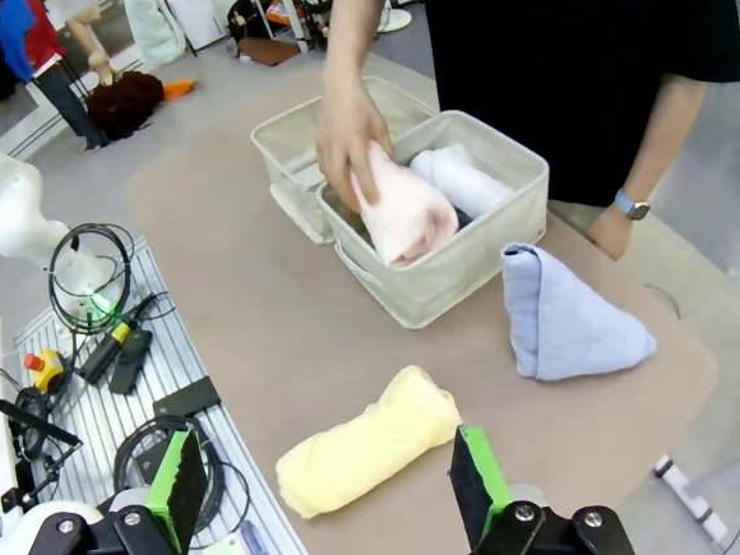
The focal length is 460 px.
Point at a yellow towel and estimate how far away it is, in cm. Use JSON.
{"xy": [329, 470], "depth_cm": 49.8}
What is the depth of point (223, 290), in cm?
78.3
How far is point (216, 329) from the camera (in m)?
0.74
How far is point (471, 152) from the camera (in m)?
0.71
